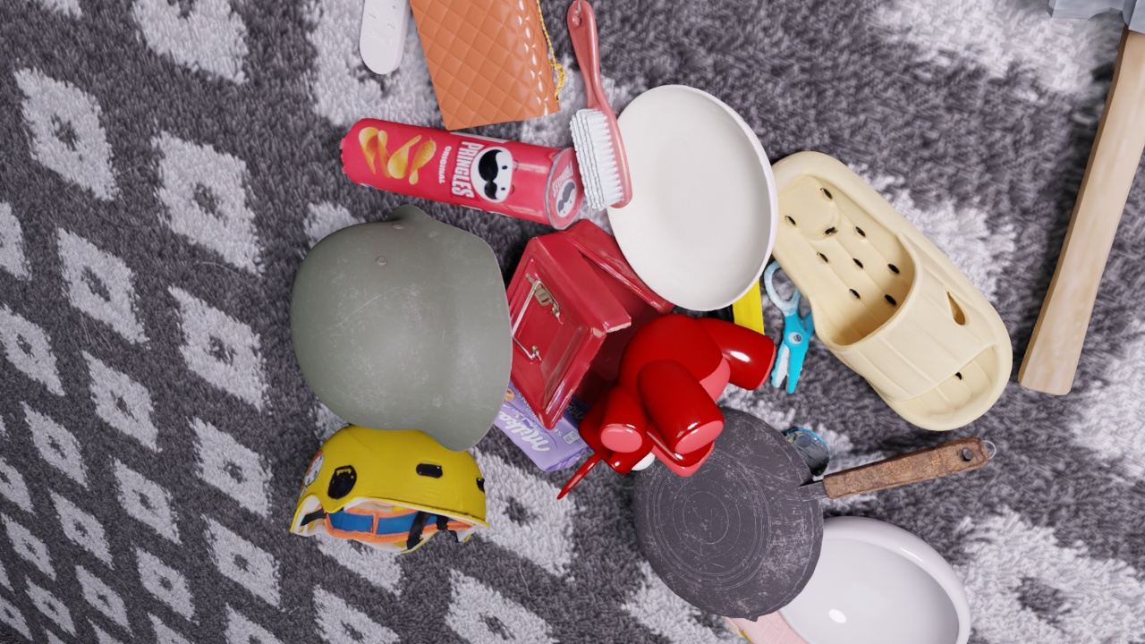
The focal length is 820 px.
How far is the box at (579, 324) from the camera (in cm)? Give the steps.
Edges: (538, 420), (672, 303)
Physical span parallel to the image plane ≈ 16.9 cm
Span in pixels = sqrt((672 - 538)^2 + (420 - 303)^2) = 178 px
Depth = focal length * physical span / span in pixels = 820 * 16.9 / 178 = 77.9 cm
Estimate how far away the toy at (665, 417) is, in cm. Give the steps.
Edges: (673, 314), (561, 498)
Physical span parallel to the image plane ≈ 19.0 cm
Span in pixels = sqrt((673 - 561)^2 + (498 - 314)^2) = 215 px
Depth = focal length * physical span / span in pixels = 820 * 19.0 / 215 = 72.5 cm
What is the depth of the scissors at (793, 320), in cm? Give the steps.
Edges: (778, 262), (787, 392)
Physical span parallel to the image plane ≈ 11.3 cm
Span in pixels = sqrt((787 - 778)^2 + (392 - 262)^2) = 130 px
Depth = focal length * physical span / span in pixels = 820 * 11.3 / 130 = 71.3 cm
